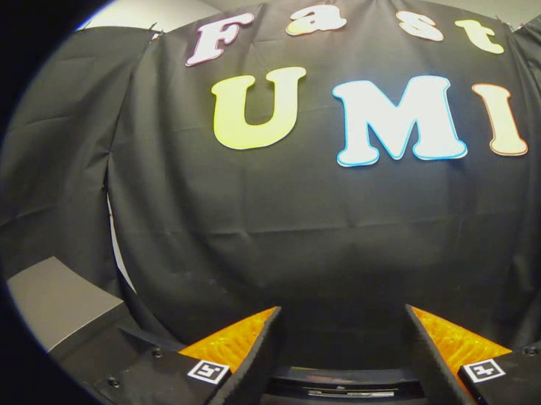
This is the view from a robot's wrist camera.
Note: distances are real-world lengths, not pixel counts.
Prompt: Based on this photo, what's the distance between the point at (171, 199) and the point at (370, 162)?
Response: Just about 67 cm.

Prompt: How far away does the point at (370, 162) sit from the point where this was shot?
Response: Depth: 59 cm.

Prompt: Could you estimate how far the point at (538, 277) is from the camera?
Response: Approximately 36 cm.

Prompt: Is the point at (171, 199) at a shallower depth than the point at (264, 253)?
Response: nope

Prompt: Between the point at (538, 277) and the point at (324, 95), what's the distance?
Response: Approximately 99 cm.

